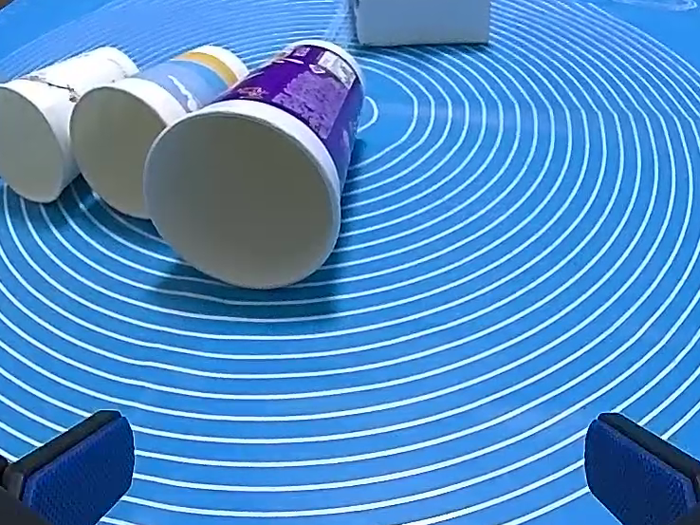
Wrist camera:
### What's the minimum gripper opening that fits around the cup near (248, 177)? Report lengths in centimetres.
7.5 cm.

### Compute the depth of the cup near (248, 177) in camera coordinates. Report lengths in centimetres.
26.8 cm.

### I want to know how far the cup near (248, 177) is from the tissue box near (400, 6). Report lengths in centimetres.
23.6 cm.

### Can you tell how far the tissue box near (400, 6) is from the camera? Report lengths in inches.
17.7 in.

